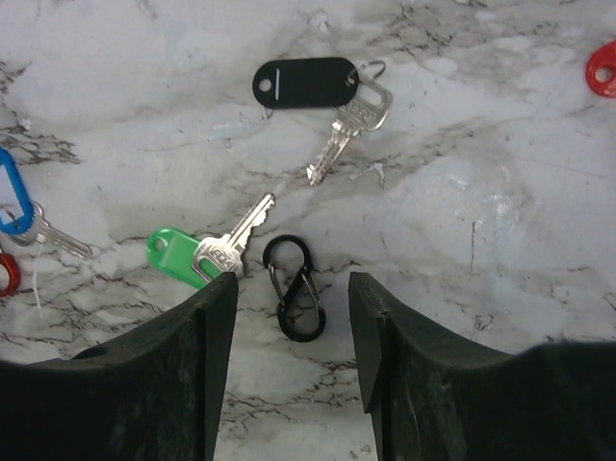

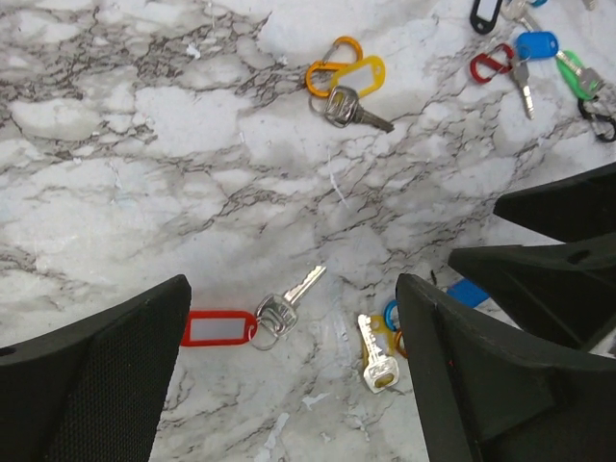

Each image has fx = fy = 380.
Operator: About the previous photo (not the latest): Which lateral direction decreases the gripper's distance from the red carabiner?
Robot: left
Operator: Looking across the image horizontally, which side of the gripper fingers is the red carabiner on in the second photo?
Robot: right
